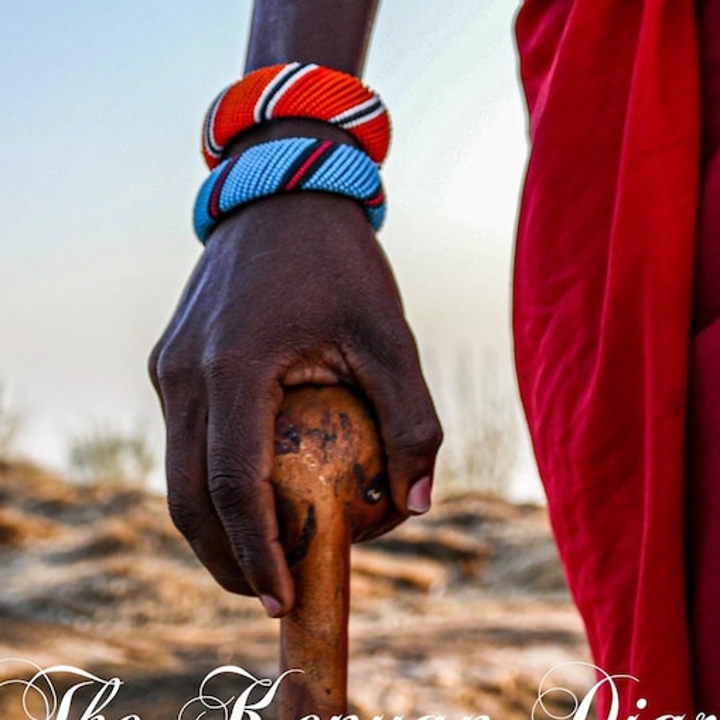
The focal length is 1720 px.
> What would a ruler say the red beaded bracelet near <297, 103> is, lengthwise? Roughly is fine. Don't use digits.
Seven centimetres.
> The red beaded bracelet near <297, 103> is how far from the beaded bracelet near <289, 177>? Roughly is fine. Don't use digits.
Four centimetres.
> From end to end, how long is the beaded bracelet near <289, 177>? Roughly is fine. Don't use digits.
Seven centimetres.
